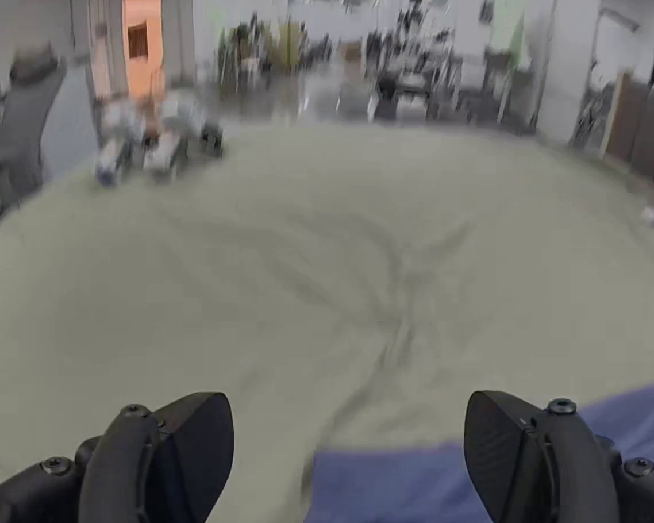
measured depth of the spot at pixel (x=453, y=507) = 19.7 centimeters
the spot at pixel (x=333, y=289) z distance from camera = 39.7 centimeters
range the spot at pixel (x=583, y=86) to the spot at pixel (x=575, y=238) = 266.2 centimeters
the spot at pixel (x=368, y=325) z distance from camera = 35.0 centimeters
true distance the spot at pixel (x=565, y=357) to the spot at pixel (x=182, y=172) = 81.8 centimeters
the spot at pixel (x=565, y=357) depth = 29.5 centimeters
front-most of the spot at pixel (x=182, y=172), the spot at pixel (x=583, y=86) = The spot at pixel (x=182, y=172)
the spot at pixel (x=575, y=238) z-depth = 48.6 centimeters
